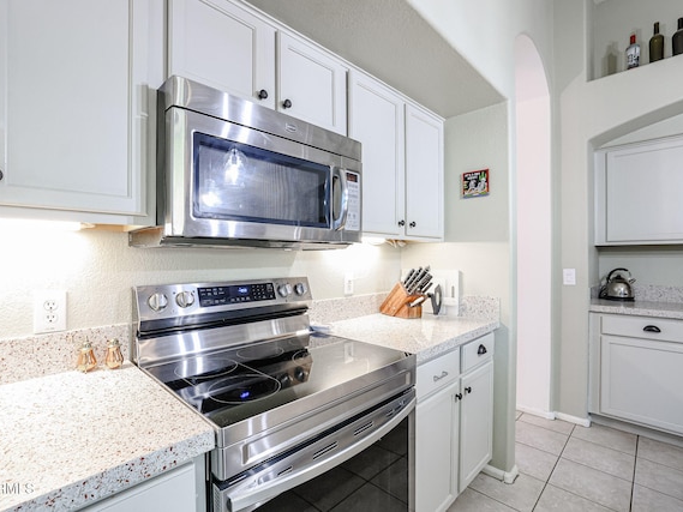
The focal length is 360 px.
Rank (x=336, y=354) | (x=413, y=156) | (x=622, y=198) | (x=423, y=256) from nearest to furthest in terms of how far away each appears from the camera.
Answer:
(x=336, y=354) → (x=413, y=156) → (x=423, y=256) → (x=622, y=198)

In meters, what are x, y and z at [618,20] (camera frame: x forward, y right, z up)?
(3.04, 2.29, 1.95)

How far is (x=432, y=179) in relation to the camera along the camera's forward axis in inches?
84.3

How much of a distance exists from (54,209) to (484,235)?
199cm

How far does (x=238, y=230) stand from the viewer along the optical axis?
111cm

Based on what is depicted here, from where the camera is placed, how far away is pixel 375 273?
2211mm

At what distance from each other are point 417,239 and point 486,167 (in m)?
0.60

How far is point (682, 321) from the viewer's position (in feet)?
7.70

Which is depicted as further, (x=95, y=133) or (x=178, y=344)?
(x=178, y=344)

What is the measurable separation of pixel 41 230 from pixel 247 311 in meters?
0.72

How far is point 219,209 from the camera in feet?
3.51

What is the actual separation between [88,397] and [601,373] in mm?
3136

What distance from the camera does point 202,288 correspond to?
1338 millimetres

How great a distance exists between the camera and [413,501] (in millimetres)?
1404

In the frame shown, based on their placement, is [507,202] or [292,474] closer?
[292,474]

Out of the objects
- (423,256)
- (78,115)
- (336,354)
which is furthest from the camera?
(423,256)

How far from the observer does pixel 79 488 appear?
1.89ft

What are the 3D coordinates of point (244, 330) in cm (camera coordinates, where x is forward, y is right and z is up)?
(142, -39, -30)

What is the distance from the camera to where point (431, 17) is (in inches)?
54.0

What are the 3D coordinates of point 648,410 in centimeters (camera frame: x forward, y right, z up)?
(247, 207, -104)

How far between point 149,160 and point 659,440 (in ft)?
11.2

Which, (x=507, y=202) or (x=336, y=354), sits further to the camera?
(x=507, y=202)

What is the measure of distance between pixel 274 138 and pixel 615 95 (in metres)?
2.70
